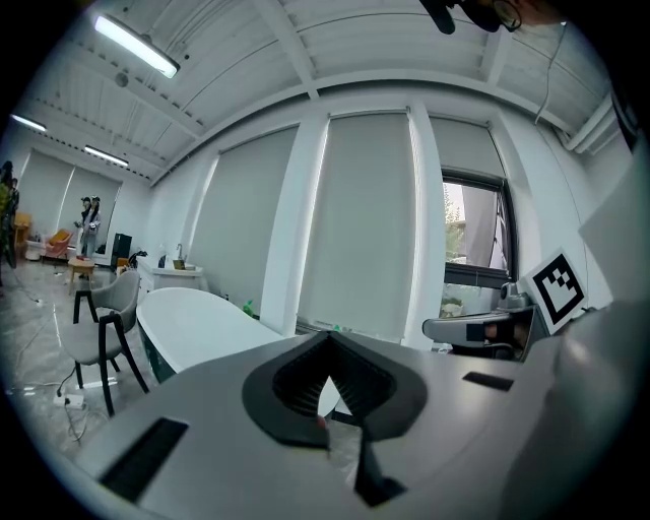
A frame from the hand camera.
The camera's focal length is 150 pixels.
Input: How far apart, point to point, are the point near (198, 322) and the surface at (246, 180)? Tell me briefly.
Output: It comes to 1441 millimetres.
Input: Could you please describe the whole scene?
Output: A wide fisheye view looks past a grey and black gripper into a large white room with a beamed ceiling and strip lights. A white table and a grey chair with black legs stand on the left, with people further back, and tall blinds cover most of the windows. On the right, a window is partly uncovered near a panel with a black-and-white square marker.
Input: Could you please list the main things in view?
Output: Gripper, white table, chairs, window blinds, ceiling lights, black-and-white marker, people
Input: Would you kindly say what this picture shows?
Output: It shows a fisheye view from a gripper in a bright white room with a table, chairs and tall windows covered by blinds.
